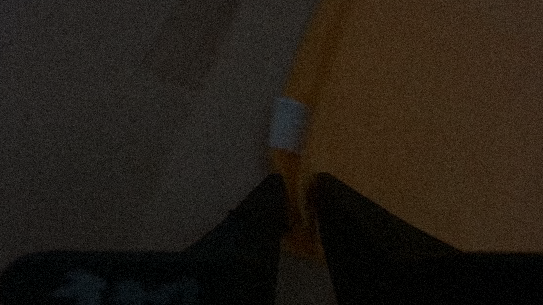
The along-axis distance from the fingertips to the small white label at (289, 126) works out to 1.9 cm.
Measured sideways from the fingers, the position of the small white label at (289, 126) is 0.2 cm to the left.
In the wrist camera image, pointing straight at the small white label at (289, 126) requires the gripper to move up.
